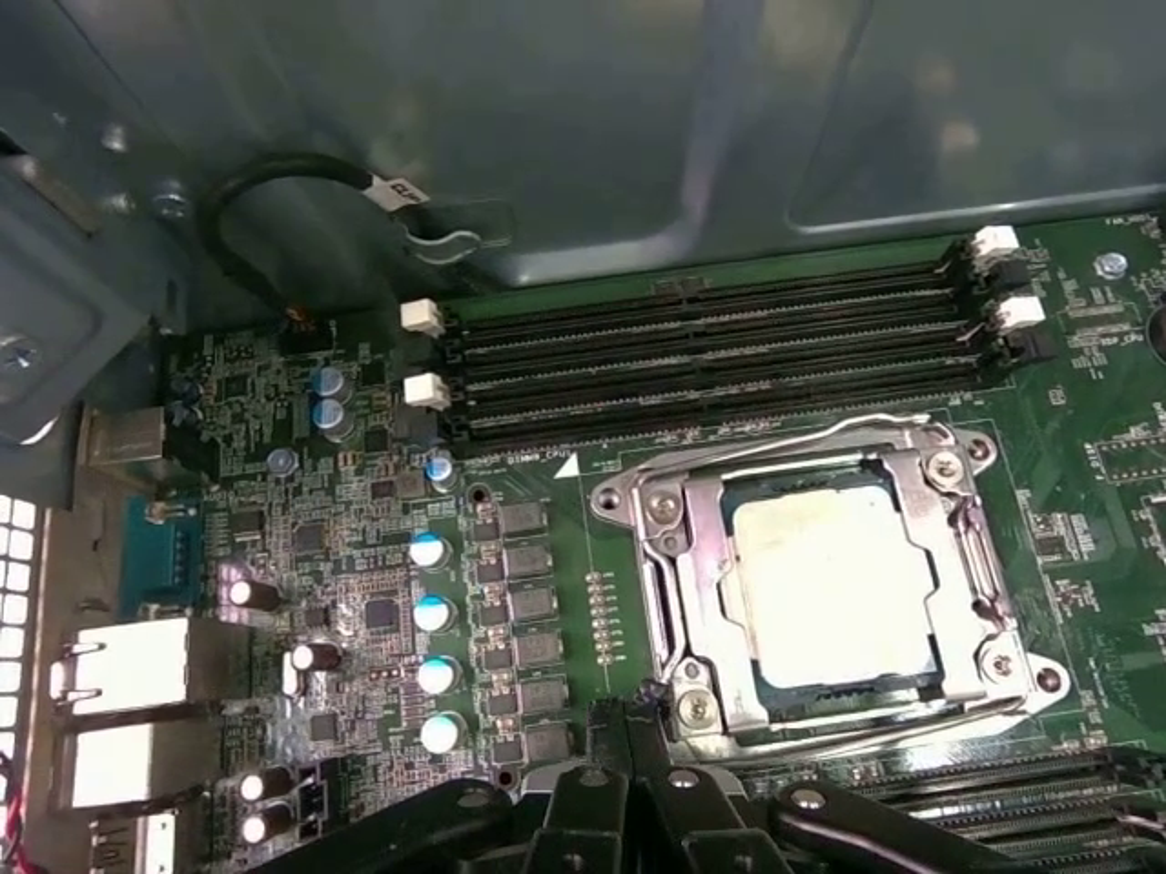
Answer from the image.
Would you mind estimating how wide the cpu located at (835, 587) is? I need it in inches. Around 1.9 in across.
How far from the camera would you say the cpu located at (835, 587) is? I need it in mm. It's about 167 mm away.
